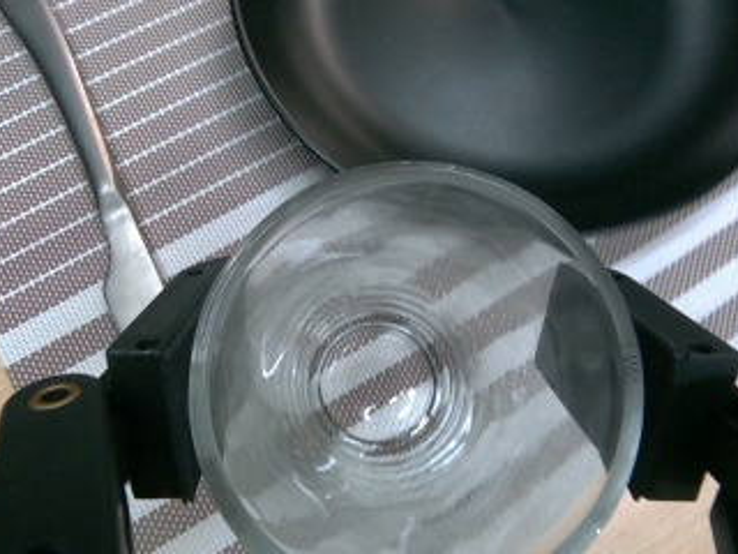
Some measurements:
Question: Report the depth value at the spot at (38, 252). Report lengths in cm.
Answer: 17.7 cm

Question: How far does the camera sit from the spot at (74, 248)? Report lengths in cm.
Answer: 17.8 cm

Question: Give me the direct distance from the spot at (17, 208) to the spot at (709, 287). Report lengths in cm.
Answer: 26.0 cm

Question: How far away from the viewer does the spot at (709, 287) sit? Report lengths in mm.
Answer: 191 mm

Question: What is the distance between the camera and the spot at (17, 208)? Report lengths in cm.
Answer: 18.0 cm

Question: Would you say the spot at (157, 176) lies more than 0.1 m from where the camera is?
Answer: Yes

